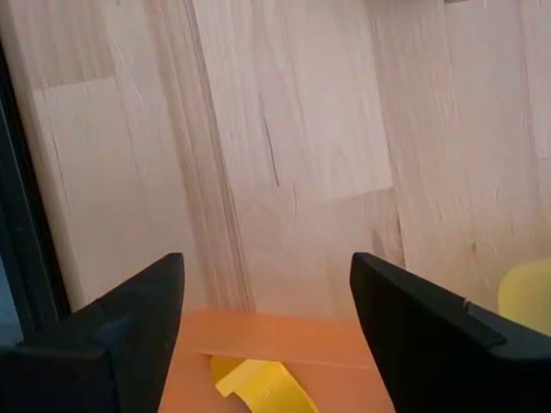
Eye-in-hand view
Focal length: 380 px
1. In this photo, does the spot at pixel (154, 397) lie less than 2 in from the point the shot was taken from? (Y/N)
N
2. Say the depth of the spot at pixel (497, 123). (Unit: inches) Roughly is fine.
The depth is 9 in.
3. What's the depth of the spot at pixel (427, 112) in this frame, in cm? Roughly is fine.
It's 23 cm away.
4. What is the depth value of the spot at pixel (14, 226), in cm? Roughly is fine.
18 cm or so.
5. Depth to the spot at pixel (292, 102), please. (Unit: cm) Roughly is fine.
That's 21 cm.
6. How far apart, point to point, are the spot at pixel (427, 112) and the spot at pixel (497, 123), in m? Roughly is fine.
About 0.05 m, straight-line.
